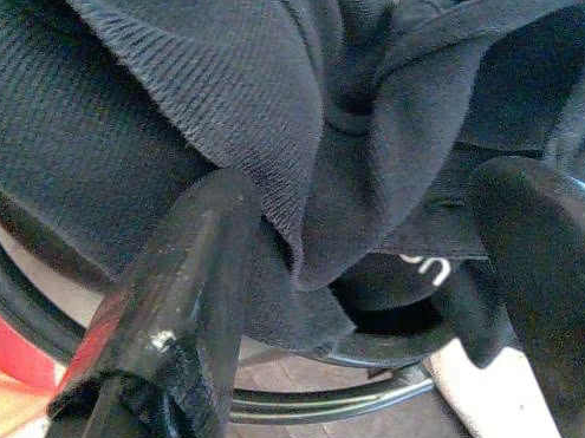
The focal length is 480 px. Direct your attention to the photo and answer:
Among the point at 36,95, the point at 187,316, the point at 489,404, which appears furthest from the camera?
the point at 489,404

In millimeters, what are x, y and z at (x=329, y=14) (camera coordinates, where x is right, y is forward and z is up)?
(11, 144, 63)

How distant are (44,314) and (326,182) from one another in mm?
126

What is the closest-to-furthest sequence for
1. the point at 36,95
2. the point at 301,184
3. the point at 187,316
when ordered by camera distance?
1. the point at 187,316
2. the point at 36,95
3. the point at 301,184

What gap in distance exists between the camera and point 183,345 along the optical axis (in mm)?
59

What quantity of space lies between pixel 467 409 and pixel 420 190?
0.581m

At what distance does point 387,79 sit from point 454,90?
20 millimetres

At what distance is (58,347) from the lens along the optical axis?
18.6cm

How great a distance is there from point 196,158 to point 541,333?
0.245 feet

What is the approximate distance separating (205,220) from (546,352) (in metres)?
0.058

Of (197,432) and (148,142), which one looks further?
(148,142)

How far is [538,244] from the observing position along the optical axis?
0.080m

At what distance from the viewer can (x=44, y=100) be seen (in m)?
0.089

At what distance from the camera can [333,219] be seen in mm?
138

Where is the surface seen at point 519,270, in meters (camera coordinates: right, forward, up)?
(0.040, 0.086, -0.009)

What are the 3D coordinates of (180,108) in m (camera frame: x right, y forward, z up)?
(-0.022, 0.090, 0.021)

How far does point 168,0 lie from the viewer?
0.087 meters

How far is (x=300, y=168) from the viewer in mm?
112

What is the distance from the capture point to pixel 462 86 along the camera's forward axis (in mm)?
128

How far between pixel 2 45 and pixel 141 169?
0.113 ft

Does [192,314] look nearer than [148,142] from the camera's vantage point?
Yes

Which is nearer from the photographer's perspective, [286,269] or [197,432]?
[197,432]

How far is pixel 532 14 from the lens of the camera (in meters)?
0.117
